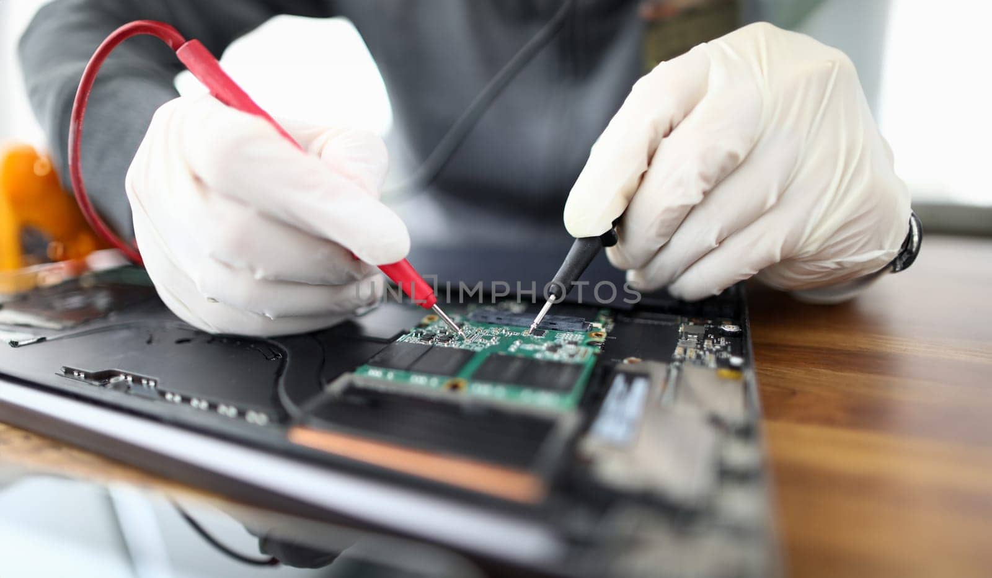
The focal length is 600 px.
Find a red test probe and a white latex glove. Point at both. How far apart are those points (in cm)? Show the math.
Red test probe: pixel (223, 94), depth: about 18.7 cm
White latex glove: pixel (743, 170), depth: about 20.8 cm
Difference across the image: about 17.2 cm
Depth difference = 20.8 - 18.7 = 2.1 cm
Distance = sqrt(difference across the image^2 + depth difference^2) = sqrt(17.2^2 + 2.1^2) = 17.3 cm
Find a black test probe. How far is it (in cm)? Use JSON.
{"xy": [575, 268], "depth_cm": 21.0}
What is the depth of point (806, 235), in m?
0.21
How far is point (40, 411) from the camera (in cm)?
17.4
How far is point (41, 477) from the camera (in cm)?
16.9
